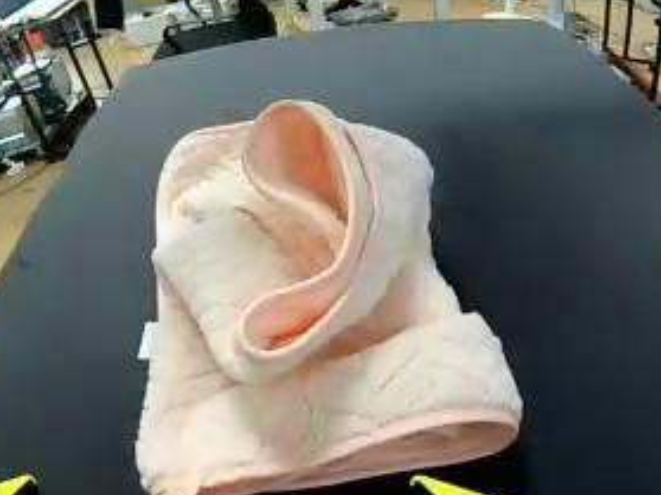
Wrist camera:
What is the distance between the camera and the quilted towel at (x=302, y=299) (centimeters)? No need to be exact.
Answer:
Estimated at 20 cm.
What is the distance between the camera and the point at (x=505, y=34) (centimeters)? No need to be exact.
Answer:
Estimated at 65 cm.
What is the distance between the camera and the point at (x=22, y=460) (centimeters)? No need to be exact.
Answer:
Estimated at 24 cm.
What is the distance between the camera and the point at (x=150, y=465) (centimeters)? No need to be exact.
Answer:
Estimated at 19 cm.
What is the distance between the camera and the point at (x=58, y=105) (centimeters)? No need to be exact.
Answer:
Estimated at 220 cm.
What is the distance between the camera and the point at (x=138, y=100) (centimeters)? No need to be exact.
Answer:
Estimated at 60 cm.
